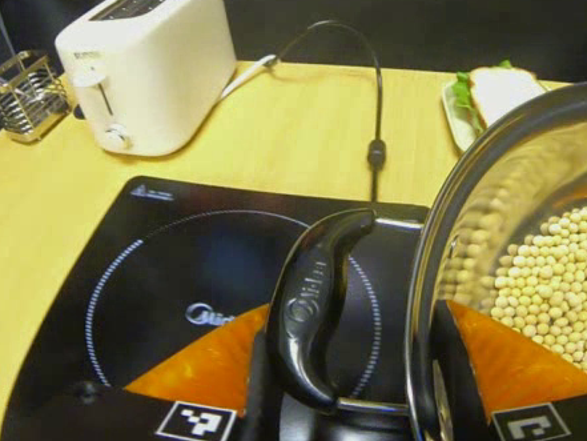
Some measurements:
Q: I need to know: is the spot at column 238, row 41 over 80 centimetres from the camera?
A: No
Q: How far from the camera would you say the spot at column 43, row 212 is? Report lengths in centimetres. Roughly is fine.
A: 40
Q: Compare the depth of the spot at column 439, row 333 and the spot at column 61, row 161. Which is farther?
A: spot at column 61, row 161
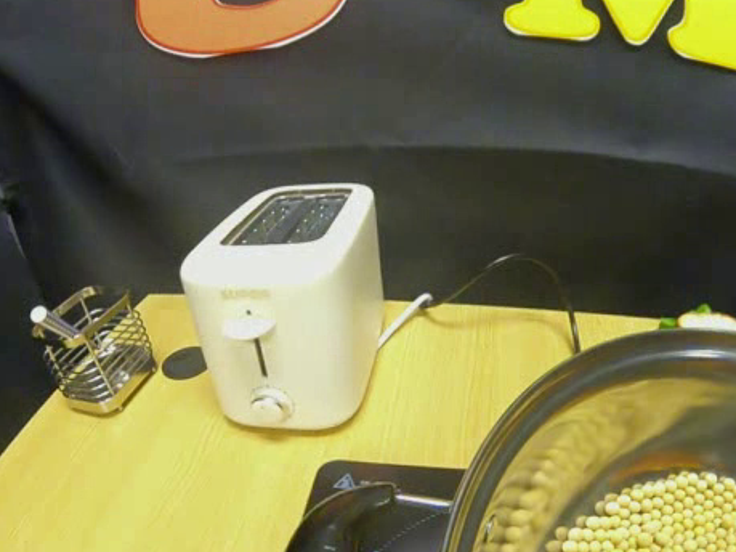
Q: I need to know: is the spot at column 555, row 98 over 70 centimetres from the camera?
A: No
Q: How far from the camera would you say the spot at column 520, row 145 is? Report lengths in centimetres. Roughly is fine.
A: 56
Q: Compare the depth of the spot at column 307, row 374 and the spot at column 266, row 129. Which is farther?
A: spot at column 266, row 129
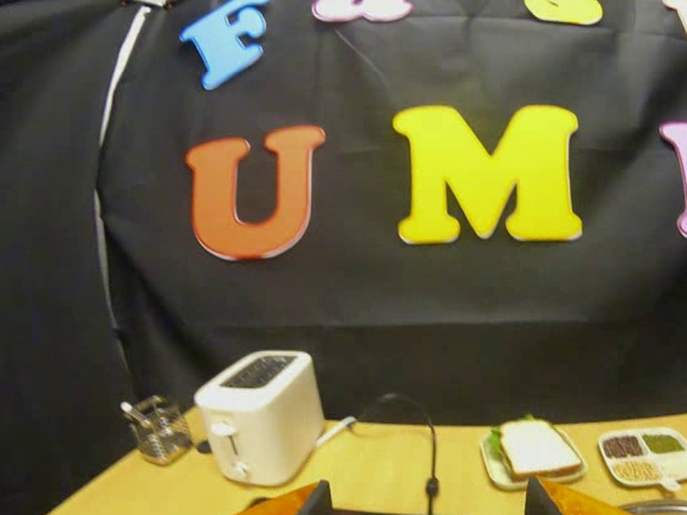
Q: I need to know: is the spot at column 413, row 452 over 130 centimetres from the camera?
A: No
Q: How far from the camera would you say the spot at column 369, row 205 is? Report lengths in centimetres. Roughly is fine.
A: 72
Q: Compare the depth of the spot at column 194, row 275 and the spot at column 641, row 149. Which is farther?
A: spot at column 194, row 275
